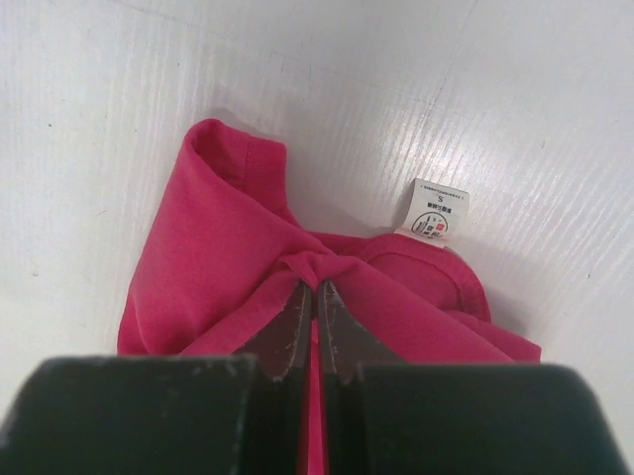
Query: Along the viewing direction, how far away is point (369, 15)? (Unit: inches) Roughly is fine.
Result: 6 in
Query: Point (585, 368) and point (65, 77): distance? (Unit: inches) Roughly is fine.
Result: 11 in
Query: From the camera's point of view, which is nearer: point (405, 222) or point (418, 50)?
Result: point (418, 50)
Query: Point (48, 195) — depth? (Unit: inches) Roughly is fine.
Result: 7 in
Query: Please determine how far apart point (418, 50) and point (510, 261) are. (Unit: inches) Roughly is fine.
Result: 4 in
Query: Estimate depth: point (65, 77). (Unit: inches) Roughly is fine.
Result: 6 in
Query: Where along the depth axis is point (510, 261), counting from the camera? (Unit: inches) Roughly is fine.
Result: 7 in
